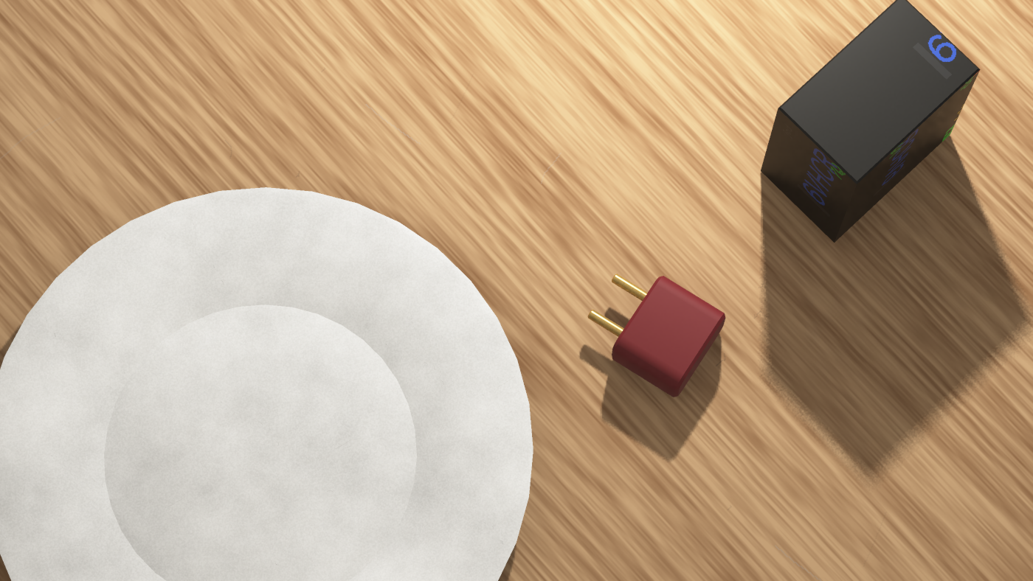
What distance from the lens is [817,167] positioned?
1178 millimetres

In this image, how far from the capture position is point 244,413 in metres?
1.21

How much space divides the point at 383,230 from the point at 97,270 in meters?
0.12

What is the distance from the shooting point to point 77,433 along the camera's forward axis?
1.20 metres

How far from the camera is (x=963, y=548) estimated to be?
1197 millimetres

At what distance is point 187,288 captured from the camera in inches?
47.96

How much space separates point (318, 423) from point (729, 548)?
0.596ft

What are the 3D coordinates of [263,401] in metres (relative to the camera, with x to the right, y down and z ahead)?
(-0.108, 0.047, 1.209)

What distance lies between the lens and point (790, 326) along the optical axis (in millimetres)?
1224

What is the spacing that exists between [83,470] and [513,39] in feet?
0.88

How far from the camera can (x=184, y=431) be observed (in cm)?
120.5

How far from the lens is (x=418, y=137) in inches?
49.09

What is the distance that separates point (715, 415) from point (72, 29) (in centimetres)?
33.2

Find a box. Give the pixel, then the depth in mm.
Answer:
(868, 118), 1163 mm

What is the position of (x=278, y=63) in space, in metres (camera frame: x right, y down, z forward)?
(-0.105, -0.100, 1.256)
